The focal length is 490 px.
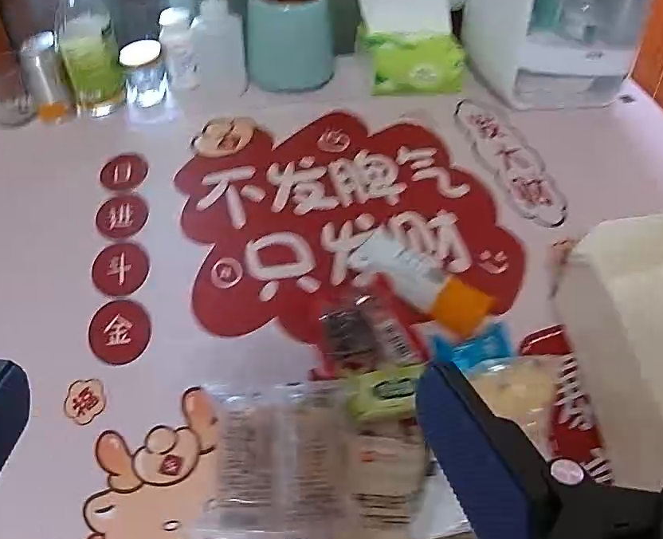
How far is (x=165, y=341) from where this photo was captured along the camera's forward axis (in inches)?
14.83

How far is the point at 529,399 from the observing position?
1.072 feet

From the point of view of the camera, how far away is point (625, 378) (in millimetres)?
318

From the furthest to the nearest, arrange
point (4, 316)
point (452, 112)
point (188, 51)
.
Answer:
point (452, 112)
point (188, 51)
point (4, 316)

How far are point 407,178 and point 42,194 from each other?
1.309ft

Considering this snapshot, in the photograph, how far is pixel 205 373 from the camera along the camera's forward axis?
0.364 m

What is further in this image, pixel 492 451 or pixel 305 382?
pixel 305 382

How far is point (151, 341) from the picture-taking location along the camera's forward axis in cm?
37.5

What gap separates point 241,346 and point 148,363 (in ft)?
0.246

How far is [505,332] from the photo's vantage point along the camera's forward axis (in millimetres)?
373

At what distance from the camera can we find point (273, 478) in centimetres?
27.9

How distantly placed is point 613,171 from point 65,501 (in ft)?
2.243

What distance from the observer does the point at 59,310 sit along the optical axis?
1.253ft

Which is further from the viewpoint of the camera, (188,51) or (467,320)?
(188,51)

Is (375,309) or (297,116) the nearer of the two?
(375,309)

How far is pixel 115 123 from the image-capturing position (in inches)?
21.31

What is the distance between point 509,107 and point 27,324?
62.9 centimetres

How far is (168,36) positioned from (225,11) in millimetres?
82

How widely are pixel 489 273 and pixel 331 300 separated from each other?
154 millimetres

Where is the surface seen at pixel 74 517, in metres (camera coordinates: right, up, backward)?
(-0.170, -0.183, -0.282)

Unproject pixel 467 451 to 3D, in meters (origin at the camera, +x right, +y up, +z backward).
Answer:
(0.029, -0.037, -0.094)

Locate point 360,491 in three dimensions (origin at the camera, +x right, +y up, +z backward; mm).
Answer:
(26, -149, -309)

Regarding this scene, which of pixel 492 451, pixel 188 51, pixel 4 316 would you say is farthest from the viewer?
pixel 188 51
